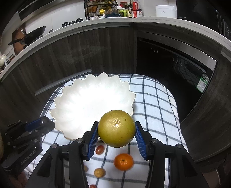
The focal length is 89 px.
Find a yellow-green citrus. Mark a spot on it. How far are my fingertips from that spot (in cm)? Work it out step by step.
Where the fingertips would meet: at (117, 124), depth ≈ 12.9 cm
Yellow-green citrus: at (116, 127), depth ≈ 8.6 cm
Forward = object depth - fingertip depth = 8.6 - 12.9 = -4.3 cm
Right of the fingertips ≈ -0.1 cm
Down from the fingertips ≈ -0.8 cm
Straight-line distance = sqrt(forward^2 + right^2 + down^2) = sqrt((-4.3)^2 + (-0.1)^2 + (-0.8)^2) = 4.4 cm
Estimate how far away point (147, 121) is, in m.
0.265
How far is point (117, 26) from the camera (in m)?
0.486
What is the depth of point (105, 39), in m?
0.537
